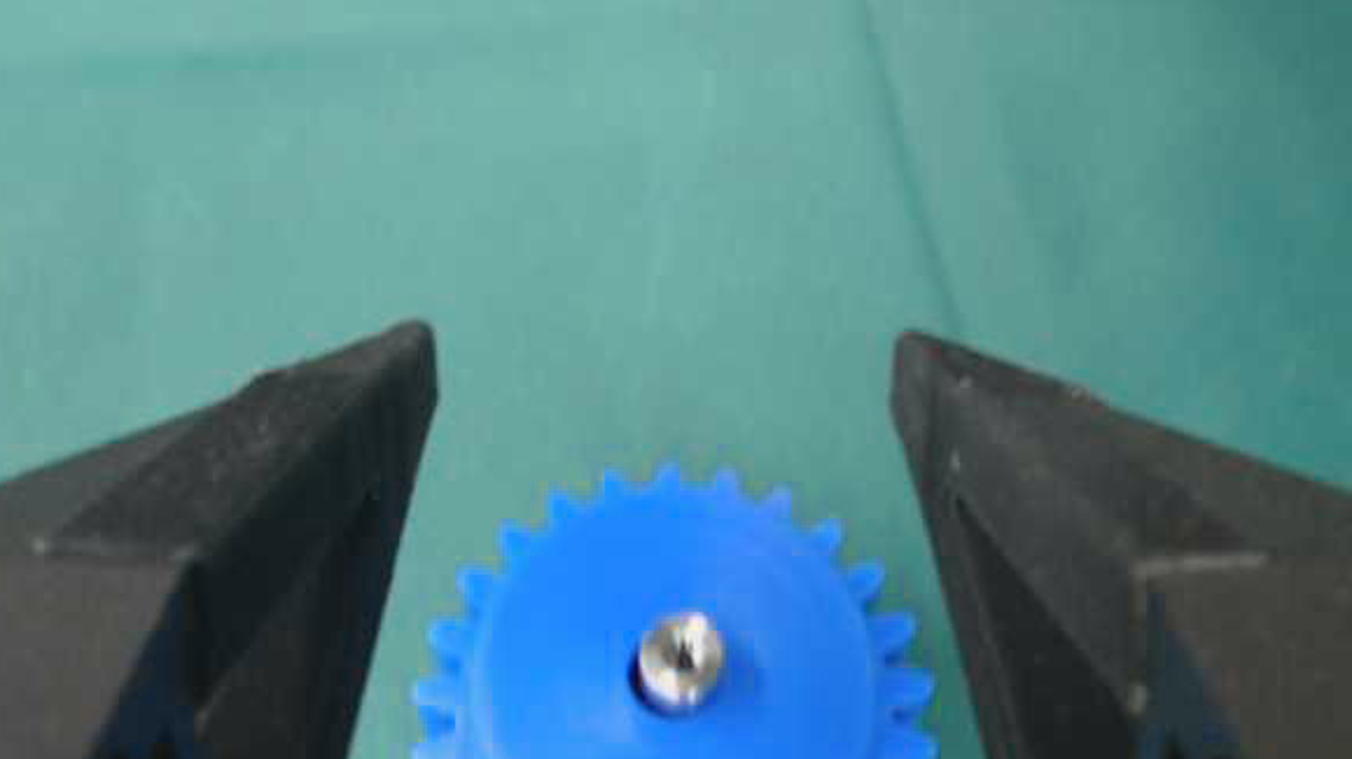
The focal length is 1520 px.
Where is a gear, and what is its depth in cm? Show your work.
Position in the image: (563, 669)
Endpoints: (430, 637), (911, 637)
Size in pixels = 911 - 430 = 481 px
Actual size: about 7.4 cm
Distance from the camera = focal length * actual size / size in pixels = 1520 * 7.4 / 481 = 23.4 cm
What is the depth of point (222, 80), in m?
0.34
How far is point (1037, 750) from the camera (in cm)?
12.6
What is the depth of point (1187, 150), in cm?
32.7
